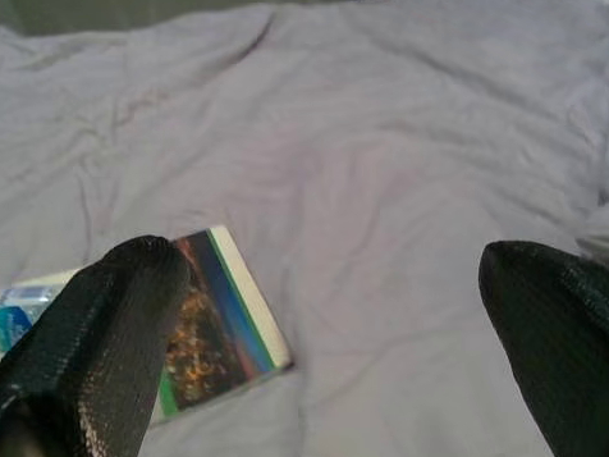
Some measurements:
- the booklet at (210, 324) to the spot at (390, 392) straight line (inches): 6.4
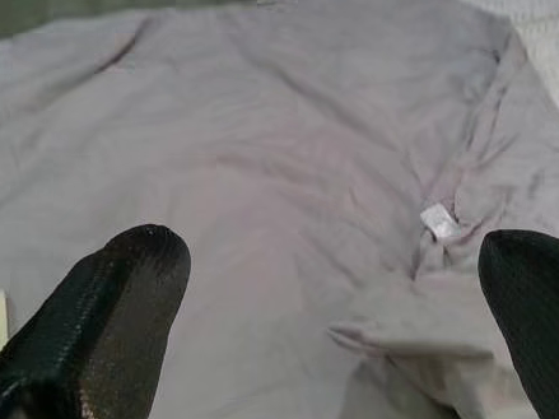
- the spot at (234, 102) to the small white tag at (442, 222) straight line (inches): 15.5
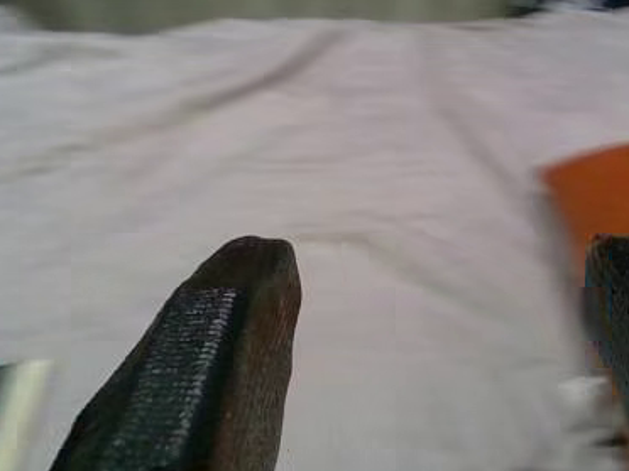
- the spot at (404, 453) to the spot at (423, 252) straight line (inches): 8.3
